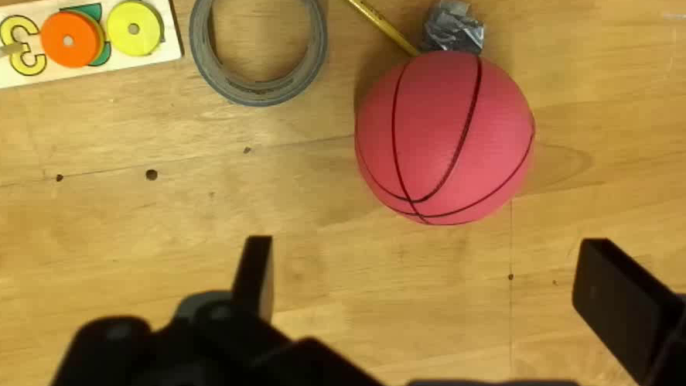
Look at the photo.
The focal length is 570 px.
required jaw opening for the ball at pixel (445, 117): 11.3 centimeters.
